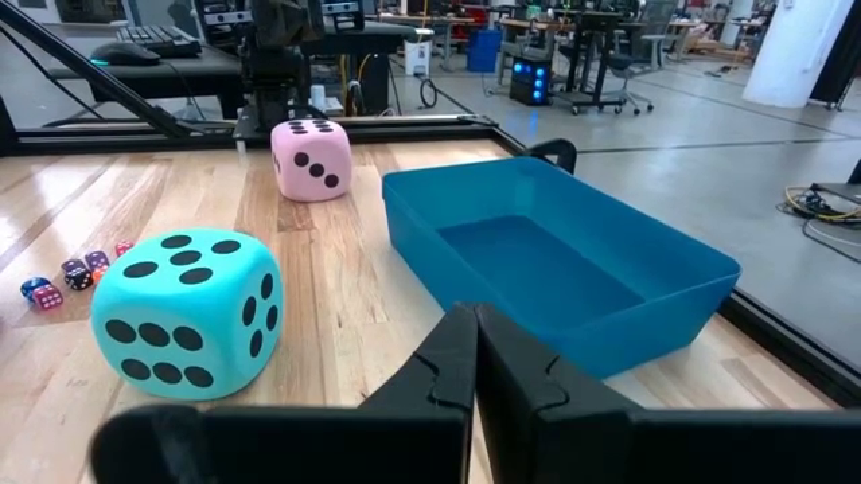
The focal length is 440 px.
Q: From this photo, how wide is the pink die at 312,156?
Options: 146 millimeters | 88 millimeters
A: 88 millimeters
Q: Pick the nearer of the turquoise die at 190,293 and the pink die at 312,156.
Options: the pink die | the turquoise die
A: the turquoise die
Q: Estimate how far from the lens the red die at 46,295 is.
Options: 147 millimeters | 99 millimeters | 327 millimeters | 220 millimeters
A: 327 millimeters
Q: Please estimate how far the turquoise die at 190,293 lies from the red die at 46,295.
Options: 289 millimeters | 651 millimeters | 193 millimeters | 434 millimeters
A: 193 millimeters
